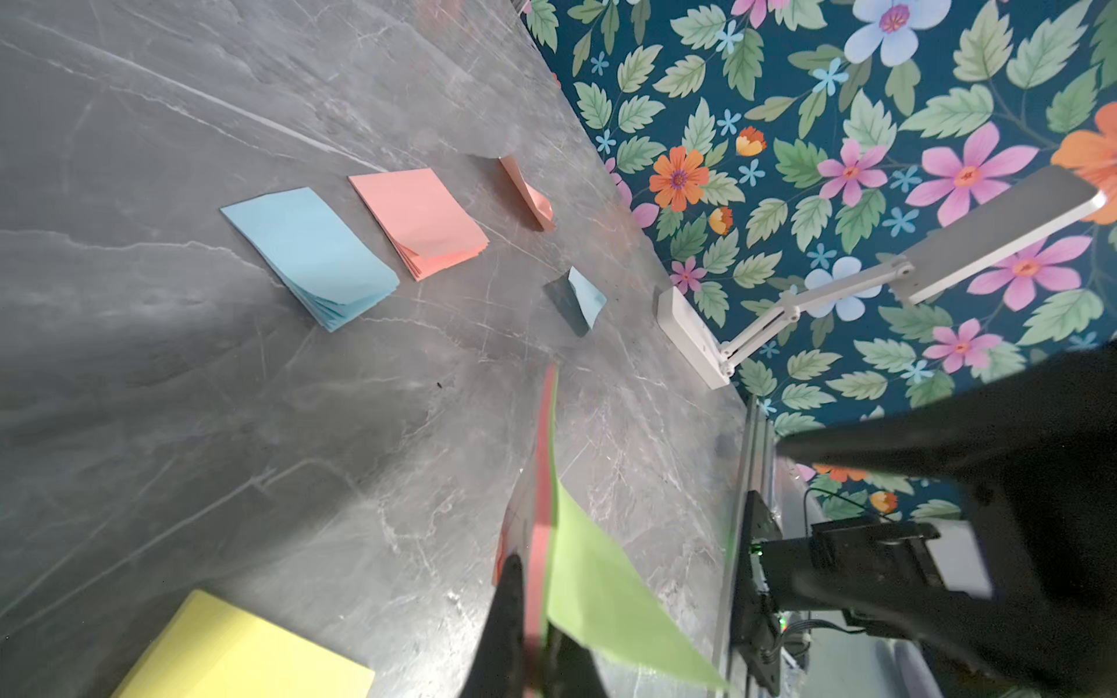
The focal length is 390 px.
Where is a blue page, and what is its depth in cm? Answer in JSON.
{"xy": [300, 236], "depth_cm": 21.1}
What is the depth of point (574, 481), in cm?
29.1
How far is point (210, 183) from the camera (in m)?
0.195
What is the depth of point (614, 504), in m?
0.312
